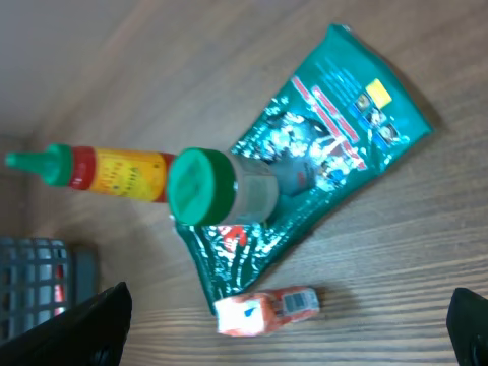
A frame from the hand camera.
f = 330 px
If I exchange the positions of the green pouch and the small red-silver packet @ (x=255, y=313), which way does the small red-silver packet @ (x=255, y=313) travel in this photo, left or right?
right
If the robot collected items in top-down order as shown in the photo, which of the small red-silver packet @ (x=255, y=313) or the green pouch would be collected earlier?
the green pouch
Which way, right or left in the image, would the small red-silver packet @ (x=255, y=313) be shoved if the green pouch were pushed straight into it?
left
